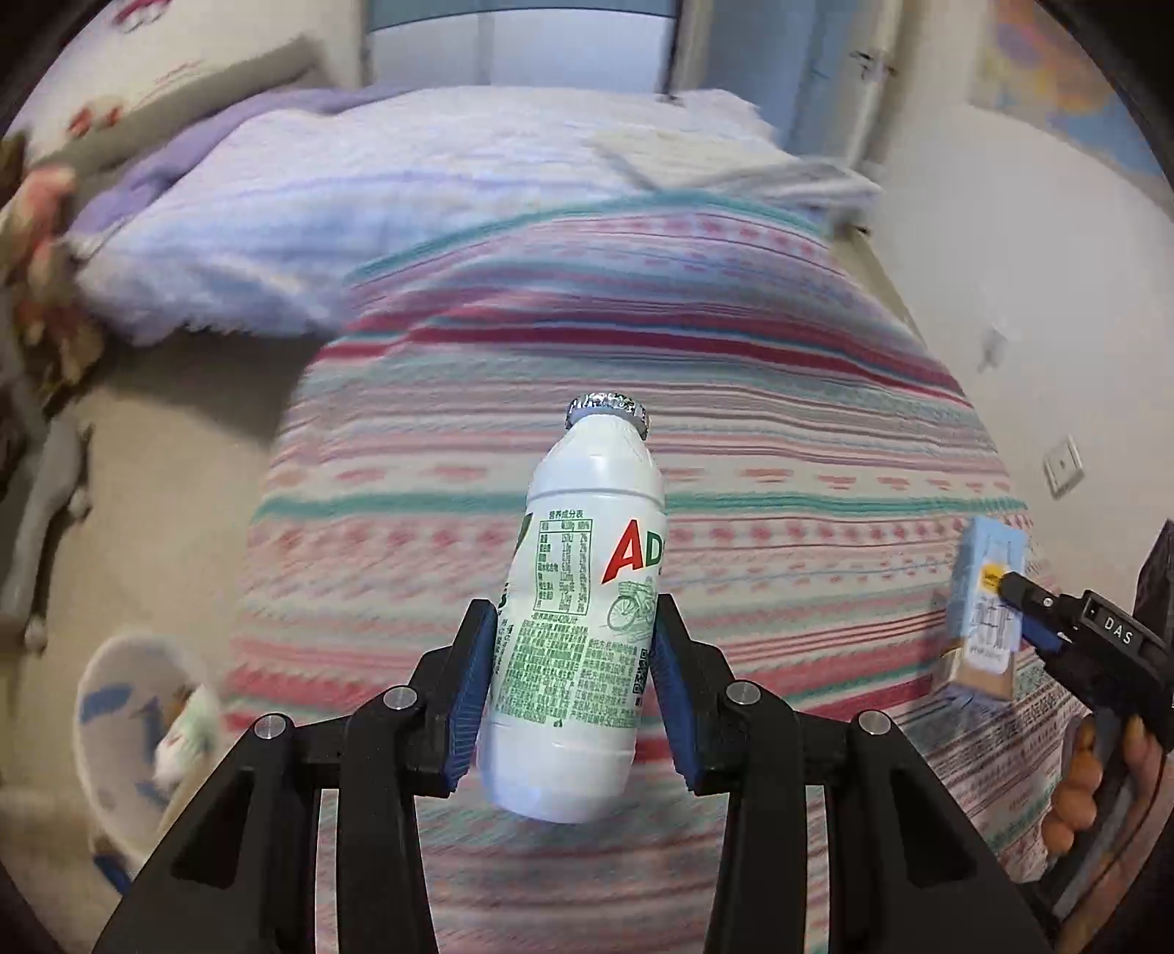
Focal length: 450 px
Give me the width of the white bottle at pixel [556, 746], please. No need to be exact. Say it as you would aloud. four centimetres
